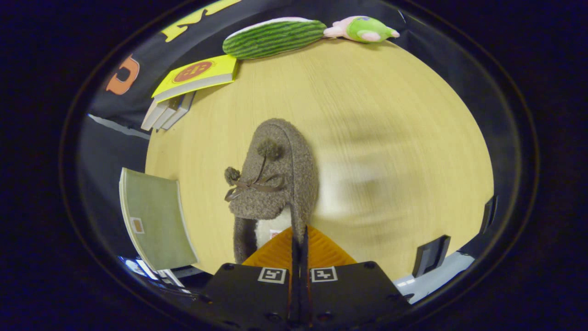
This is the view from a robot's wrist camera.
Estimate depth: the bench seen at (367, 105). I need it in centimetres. Somewhere near 19.1 cm.
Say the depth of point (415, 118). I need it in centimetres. Its depth is about 16.1 cm.
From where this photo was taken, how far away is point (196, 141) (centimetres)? 32.3 cm, roughly.
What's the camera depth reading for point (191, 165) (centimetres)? 31.6 cm from the camera.
